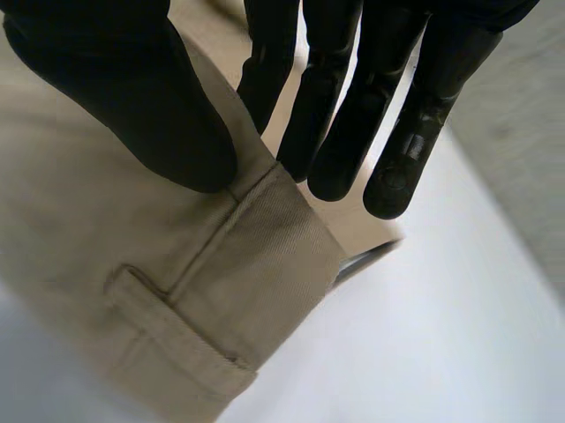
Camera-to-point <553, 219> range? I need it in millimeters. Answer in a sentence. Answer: It's about 577 millimetres away.
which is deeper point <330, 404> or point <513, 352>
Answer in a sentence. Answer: The farther one is point <513, 352>.
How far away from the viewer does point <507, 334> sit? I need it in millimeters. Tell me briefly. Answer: 507 millimetres or so.
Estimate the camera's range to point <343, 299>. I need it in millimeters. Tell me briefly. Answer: Close to 408 millimetres.
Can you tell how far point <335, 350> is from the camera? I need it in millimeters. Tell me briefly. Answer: Looks like 379 millimetres.
